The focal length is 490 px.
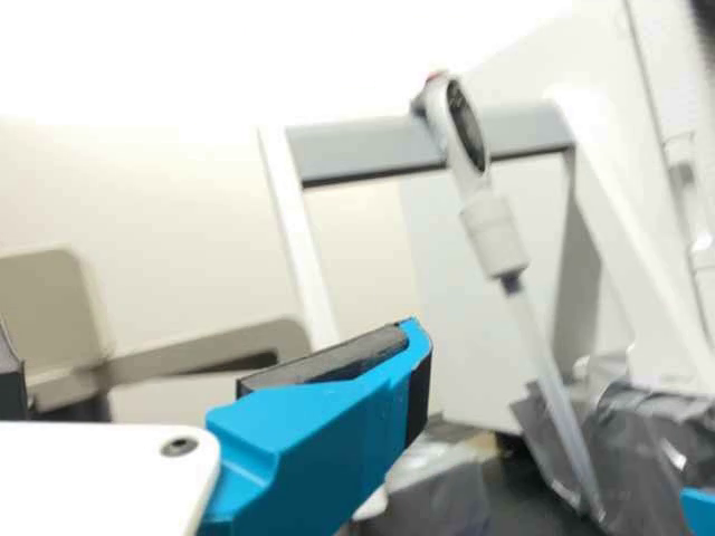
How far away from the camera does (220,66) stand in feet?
3.10

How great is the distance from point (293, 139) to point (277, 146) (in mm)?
14

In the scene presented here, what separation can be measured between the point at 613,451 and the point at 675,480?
0.161ft

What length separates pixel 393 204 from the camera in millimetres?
1041

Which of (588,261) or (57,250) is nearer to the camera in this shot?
(57,250)

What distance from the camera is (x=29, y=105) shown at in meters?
0.87

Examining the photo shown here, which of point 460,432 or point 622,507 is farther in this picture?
point 460,432

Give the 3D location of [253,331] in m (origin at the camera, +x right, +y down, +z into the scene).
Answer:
(-0.064, 0.039, 0.301)

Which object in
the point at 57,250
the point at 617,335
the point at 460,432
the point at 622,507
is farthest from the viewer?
the point at 460,432

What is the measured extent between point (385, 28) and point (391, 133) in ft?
2.54

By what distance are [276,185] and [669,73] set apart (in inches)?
13.18

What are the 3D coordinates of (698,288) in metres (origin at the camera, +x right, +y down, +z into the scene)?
(0.280, 0.017, 0.404)

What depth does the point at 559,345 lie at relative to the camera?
0.51 meters

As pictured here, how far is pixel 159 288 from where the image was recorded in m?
0.90

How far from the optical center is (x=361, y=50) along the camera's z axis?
3.373ft

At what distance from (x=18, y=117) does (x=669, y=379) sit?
3.384 feet

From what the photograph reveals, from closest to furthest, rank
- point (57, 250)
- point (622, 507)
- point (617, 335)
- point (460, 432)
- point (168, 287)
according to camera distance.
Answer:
point (57, 250)
point (622, 507)
point (617, 335)
point (460, 432)
point (168, 287)

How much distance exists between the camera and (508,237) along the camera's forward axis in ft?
1.11

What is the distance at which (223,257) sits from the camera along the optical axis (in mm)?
934

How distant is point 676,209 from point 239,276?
28.48 inches

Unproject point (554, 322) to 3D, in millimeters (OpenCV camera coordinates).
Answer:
(206, 56, 514)

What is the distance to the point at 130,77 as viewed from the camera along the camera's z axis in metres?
0.92
